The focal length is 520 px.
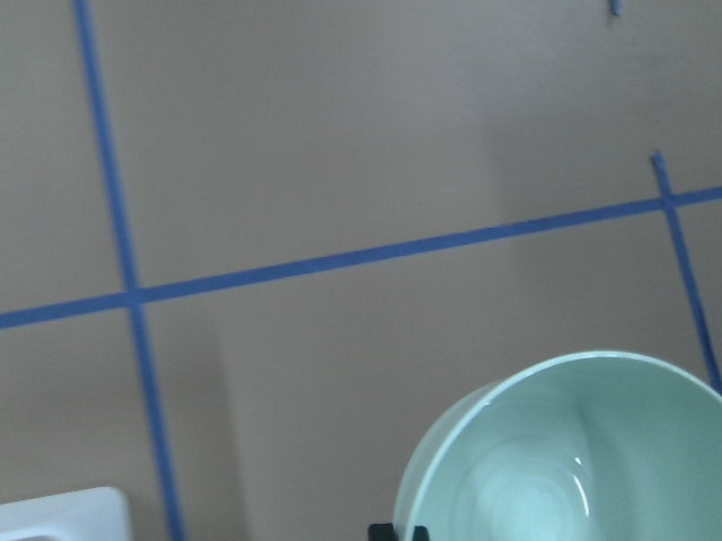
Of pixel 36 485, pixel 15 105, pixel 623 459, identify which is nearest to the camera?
pixel 623 459

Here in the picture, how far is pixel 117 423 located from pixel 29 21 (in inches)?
10.98

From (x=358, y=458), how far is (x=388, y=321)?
0.310 feet

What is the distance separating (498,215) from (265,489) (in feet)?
0.822

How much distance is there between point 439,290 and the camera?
37.5cm

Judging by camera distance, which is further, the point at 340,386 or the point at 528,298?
the point at 528,298

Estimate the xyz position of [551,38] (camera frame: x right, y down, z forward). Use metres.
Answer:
(0.147, -0.183, 0.407)

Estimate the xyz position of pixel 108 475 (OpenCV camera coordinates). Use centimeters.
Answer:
(-16.1, 12.9, 33.4)

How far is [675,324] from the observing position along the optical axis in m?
0.396

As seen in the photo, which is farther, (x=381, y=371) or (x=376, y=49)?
(x=376, y=49)

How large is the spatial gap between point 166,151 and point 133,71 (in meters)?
0.061

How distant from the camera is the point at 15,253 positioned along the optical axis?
0.341m

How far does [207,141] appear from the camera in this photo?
0.365 m

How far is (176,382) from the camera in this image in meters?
0.345

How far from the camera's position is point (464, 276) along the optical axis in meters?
0.378

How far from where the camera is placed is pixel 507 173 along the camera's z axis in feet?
1.283

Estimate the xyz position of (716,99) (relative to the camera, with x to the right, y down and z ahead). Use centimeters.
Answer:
(28.7, -14.1, 42.2)

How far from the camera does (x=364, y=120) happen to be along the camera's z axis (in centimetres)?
38.1

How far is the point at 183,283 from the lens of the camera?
35.3cm

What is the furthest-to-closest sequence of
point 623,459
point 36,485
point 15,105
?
point 15,105, point 36,485, point 623,459

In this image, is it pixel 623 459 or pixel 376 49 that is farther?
pixel 376 49

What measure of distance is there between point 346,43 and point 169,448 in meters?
0.308

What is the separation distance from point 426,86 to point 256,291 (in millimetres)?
196
